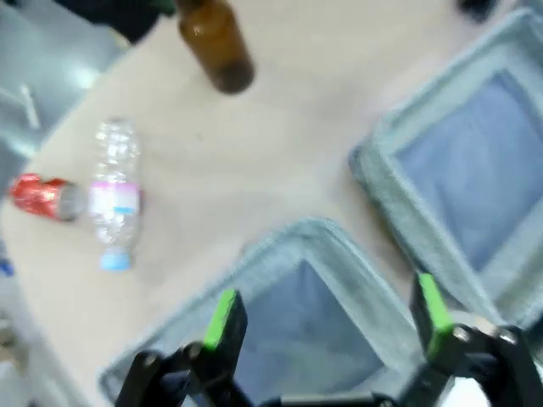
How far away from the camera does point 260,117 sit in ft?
1.089

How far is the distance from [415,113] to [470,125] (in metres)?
0.092

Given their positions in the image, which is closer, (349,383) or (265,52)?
(349,383)

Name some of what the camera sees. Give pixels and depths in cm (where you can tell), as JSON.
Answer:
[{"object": "clear bottle", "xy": [114, 204]}, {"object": "dented red can", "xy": [42, 197], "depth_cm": 31.4}]

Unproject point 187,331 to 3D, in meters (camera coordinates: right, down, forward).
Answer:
(-0.091, 0.135, 0.308)

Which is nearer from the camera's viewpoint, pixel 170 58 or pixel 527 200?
pixel 527 200

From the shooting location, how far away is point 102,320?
1.094ft

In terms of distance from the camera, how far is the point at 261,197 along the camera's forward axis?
0.324 m

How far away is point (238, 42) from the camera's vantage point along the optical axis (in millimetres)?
259

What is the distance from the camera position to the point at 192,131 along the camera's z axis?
1.119ft

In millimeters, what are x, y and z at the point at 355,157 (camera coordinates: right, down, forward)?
(88, -54, 313)

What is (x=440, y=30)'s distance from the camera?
0.312 metres

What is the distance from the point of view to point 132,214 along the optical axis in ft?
1.022

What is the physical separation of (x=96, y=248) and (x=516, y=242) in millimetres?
502

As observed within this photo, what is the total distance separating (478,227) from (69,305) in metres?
0.515

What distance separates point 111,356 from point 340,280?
0.989ft

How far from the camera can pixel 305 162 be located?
32.1 cm
